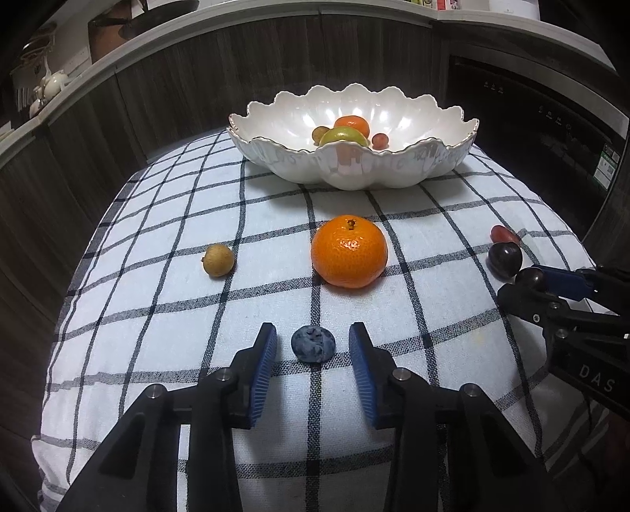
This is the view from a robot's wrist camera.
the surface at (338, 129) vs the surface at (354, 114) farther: the surface at (354, 114)
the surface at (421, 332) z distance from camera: 0.122 meters
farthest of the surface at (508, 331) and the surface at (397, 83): the surface at (397, 83)
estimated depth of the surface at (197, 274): 0.168 meters
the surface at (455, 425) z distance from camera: 0.053 meters
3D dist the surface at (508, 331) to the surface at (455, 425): 0.098 meters
